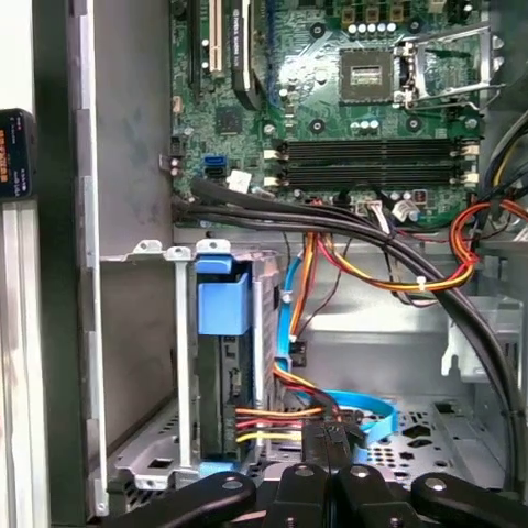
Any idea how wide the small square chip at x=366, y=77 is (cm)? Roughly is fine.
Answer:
About 4 cm across.
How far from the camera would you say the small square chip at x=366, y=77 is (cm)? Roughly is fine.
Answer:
Estimated at 34 cm.
